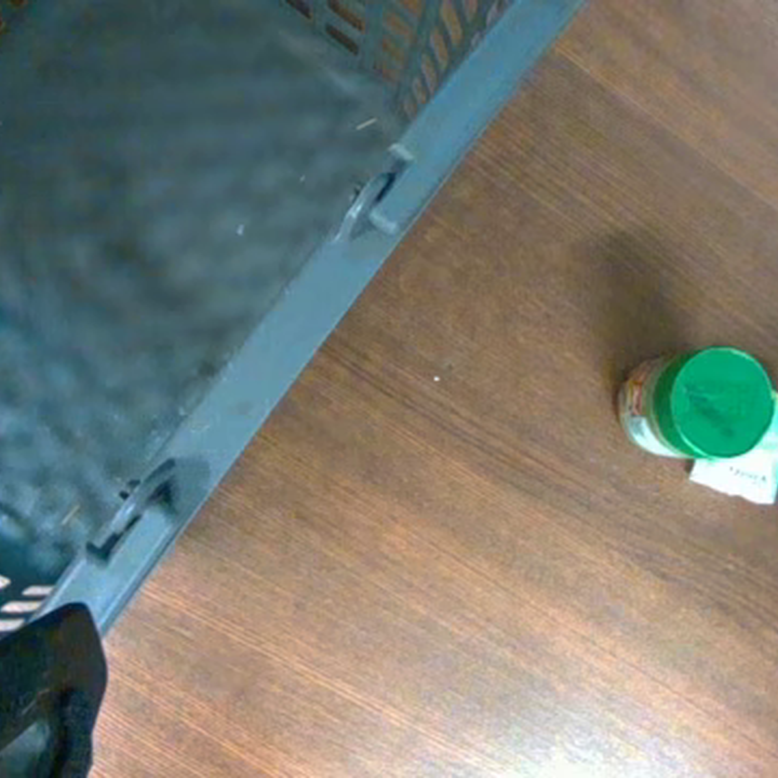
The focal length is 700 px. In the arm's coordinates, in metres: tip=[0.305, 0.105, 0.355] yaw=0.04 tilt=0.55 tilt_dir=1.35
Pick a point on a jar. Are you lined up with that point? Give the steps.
Jar: at (694, 403)
Going straight down, the gripper lands at: (362, 480)
Offset right in the picture ≈ 0.187 m
Offset up in the picture ≈ 0.051 m
Picture right, in the arm's axes = (cos(yaw), sin(yaw)) = (cos(0.04), sin(0.04)) = (0.999, 0.040)
Picture up, in the arm's axes = (-sin(yaw), cos(yaw)) = (-0.040, 0.999)
Move = offset right × picture right + offset up × picture up = 0.187 × (0.999, 0.040) + 0.051 × (-0.040, 0.999) = (0.185, 0.058) m
Goal = tip + move = (0.305, 0.105) + (0.185, 0.058) = (0.490, 0.163) m
Length of the move = √(0.185² + 0.058²) = 0.194 m
Lined up (within 0.02 m)? 0.194 ≥ 0.02, so no
